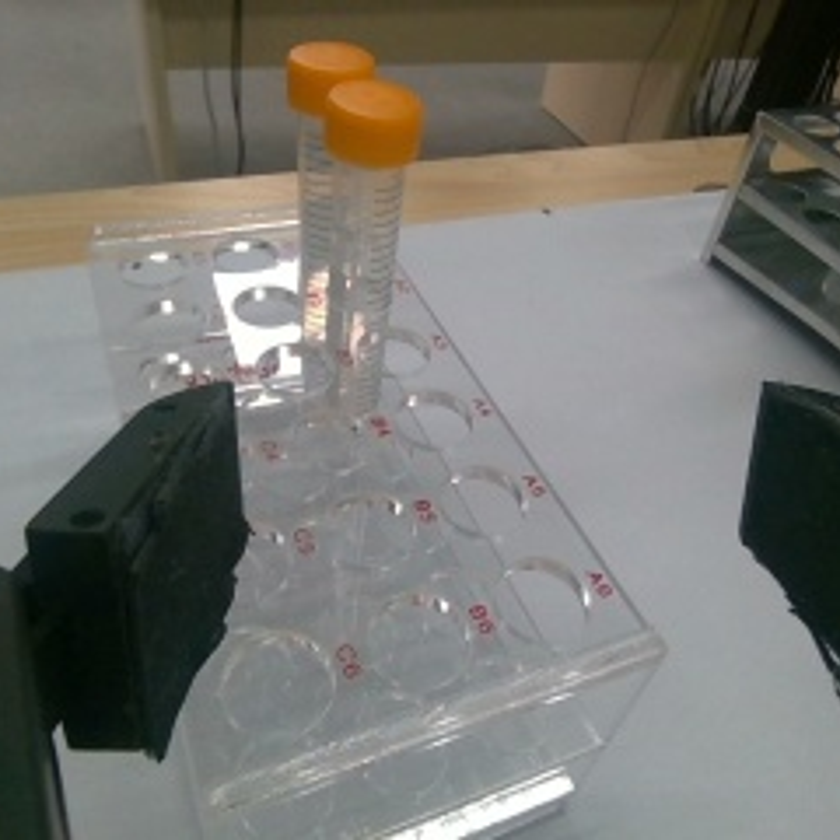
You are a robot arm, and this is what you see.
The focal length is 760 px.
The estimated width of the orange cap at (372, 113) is 2.0 centimetres.
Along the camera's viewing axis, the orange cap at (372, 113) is 15.6 centimetres out.
